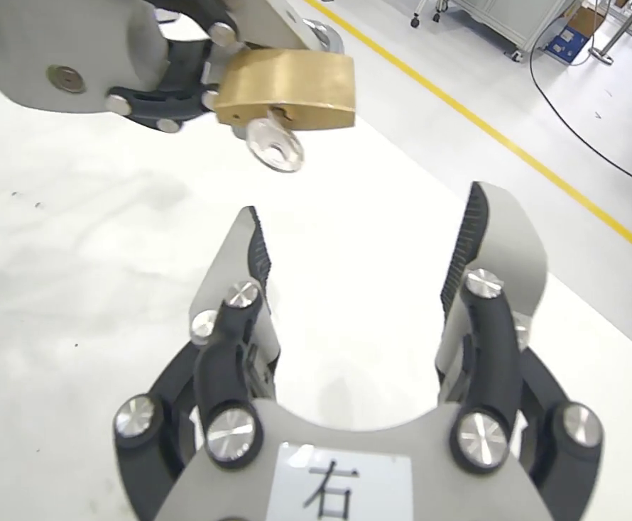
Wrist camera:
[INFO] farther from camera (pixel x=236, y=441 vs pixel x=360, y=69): pixel x=360, y=69
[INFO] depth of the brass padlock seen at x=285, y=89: 13.7 centimeters
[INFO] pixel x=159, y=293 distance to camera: 28.1 centimeters
